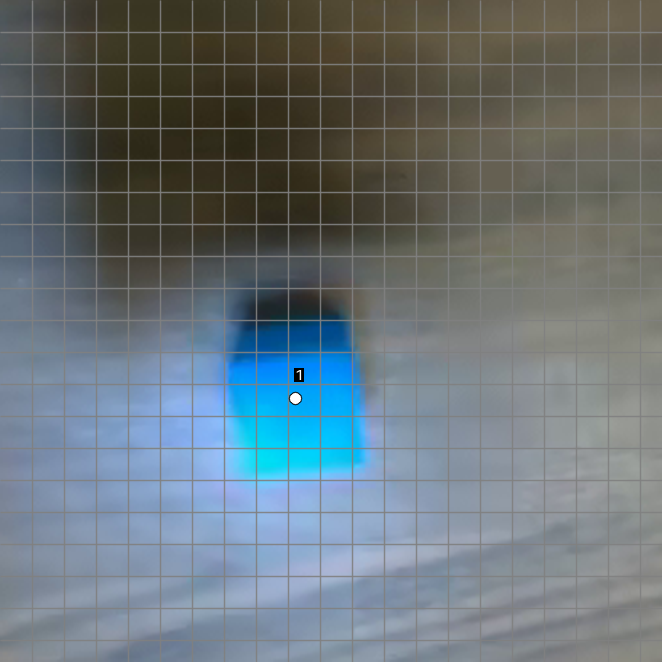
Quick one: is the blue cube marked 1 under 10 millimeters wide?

no

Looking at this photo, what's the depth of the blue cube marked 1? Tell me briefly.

The camera is 170 millimeters from the blue cube marked 1.

